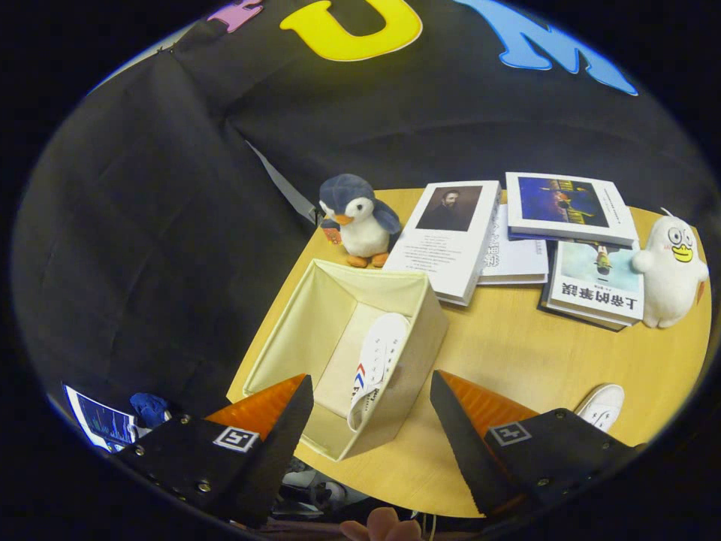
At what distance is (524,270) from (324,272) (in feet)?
1.053

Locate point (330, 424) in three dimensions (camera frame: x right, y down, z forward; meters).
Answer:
(-0.051, 0.279, 0.316)

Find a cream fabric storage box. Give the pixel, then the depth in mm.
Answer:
(408, 301), 354 mm

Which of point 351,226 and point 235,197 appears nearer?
point 351,226

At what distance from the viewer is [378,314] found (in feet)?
1.493

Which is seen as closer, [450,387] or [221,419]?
[221,419]

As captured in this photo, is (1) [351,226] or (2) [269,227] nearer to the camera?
(1) [351,226]

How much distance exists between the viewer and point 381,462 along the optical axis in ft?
0.924

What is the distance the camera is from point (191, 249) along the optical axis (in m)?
0.757

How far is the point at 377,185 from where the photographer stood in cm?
78.8

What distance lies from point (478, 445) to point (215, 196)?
3.343 feet

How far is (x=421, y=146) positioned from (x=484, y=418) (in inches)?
27.02

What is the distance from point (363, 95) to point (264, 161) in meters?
0.598

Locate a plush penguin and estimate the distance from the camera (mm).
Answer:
[357,219], 441 mm

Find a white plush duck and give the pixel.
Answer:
(669, 270)

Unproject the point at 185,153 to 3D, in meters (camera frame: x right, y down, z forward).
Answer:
(-0.659, -0.508, 0.642)

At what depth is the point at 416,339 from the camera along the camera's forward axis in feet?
0.875

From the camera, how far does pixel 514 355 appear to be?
30.4 centimetres

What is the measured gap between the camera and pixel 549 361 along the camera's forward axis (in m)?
0.265

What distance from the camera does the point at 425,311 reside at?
27.2 centimetres
